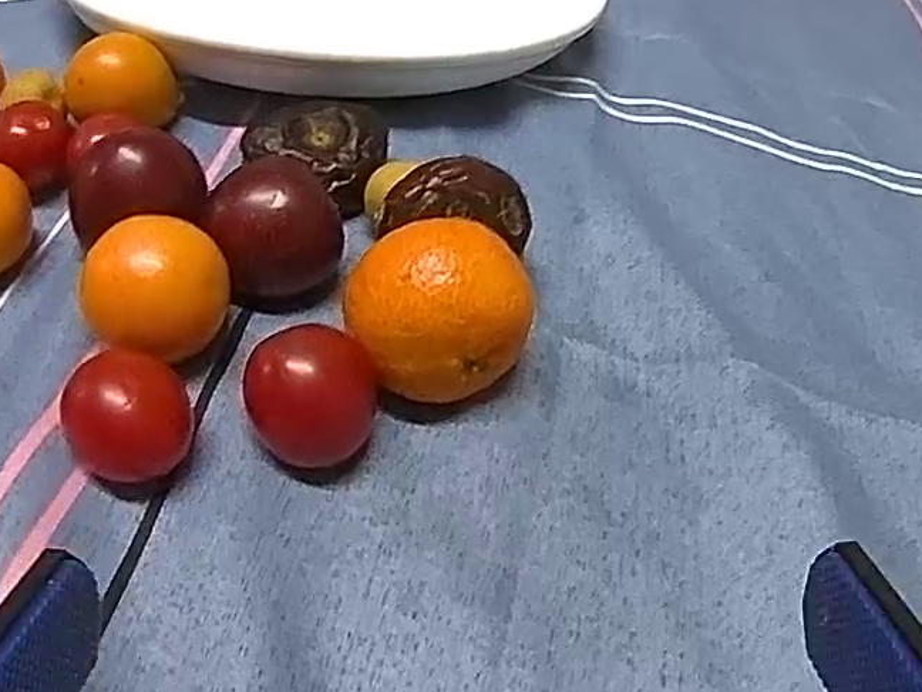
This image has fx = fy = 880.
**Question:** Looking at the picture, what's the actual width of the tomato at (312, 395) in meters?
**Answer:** about 0.030 m

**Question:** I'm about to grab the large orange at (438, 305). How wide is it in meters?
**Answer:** about 0.041 m

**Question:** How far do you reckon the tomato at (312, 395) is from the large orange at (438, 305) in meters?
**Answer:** about 0.035 m

